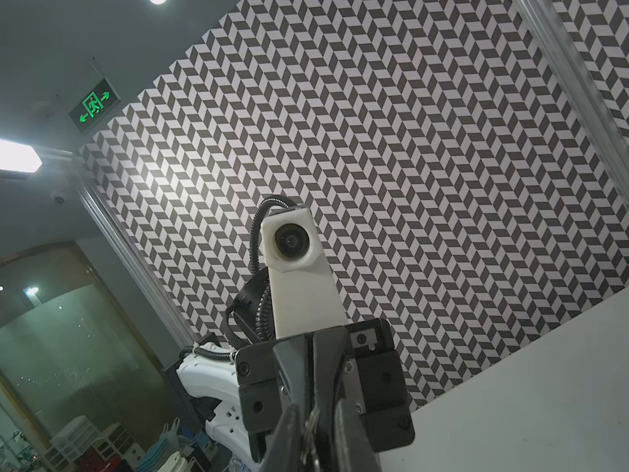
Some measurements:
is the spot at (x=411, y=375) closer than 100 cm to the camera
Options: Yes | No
Yes
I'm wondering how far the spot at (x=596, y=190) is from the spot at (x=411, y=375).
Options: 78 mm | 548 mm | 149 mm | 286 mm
548 mm
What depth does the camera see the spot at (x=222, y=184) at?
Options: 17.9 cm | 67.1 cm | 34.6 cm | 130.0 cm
67.1 cm
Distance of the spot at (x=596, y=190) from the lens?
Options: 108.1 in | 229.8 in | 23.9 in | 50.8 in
23.9 in
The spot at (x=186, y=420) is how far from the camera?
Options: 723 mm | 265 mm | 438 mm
438 mm
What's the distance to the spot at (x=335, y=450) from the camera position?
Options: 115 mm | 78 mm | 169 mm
78 mm
